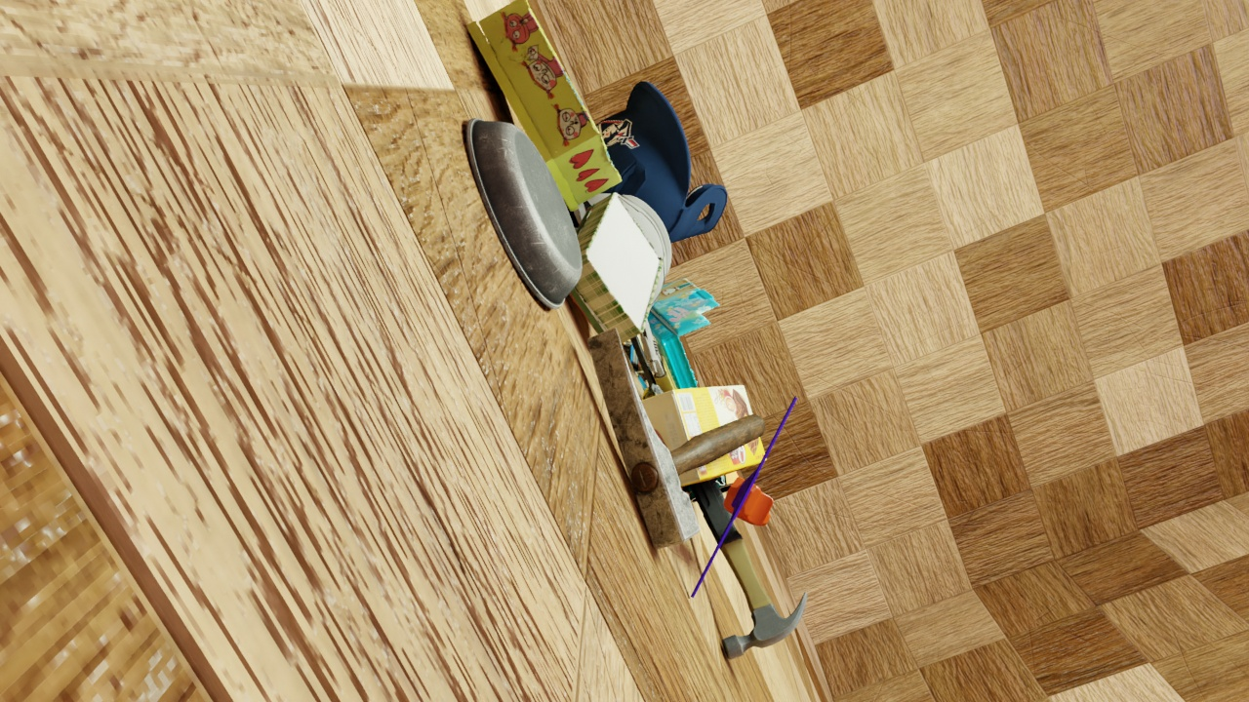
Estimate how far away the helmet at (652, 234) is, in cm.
131.2
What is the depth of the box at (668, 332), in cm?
139.3
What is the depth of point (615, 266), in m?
1.009
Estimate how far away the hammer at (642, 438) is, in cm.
99.2
